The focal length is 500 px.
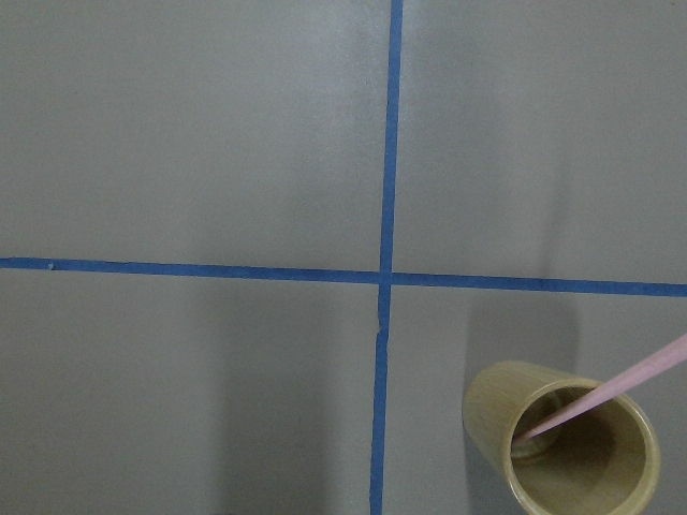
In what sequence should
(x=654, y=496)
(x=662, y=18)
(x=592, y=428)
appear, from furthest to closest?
(x=662, y=18) → (x=654, y=496) → (x=592, y=428)

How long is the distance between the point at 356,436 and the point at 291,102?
0.285m

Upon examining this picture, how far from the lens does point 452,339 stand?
40.2 cm

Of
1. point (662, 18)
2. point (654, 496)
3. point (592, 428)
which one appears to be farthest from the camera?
point (662, 18)

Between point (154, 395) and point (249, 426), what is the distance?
8.4 cm

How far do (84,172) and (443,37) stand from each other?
33.4 cm

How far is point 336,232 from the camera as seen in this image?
41.7 centimetres

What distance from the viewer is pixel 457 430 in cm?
39.5

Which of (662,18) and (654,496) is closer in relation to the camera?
(654,496)

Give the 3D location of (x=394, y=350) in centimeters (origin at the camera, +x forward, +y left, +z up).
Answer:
(40.4, -4.0, -7.7)

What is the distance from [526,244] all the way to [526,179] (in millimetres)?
54

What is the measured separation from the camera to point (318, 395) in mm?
404

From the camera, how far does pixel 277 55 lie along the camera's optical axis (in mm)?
435

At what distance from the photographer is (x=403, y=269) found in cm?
41.0

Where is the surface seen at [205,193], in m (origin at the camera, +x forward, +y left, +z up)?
(0.426, 0.120, 0.053)

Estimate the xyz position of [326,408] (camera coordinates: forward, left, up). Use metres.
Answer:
(0.403, 0.015, -0.124)

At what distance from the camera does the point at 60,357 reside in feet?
1.380

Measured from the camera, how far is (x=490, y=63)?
42.3cm

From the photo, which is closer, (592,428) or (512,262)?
(592,428)

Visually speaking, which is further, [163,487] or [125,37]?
[125,37]

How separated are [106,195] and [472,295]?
1.061 feet

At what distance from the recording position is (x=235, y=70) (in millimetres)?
435

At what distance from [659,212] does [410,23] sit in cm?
26.1
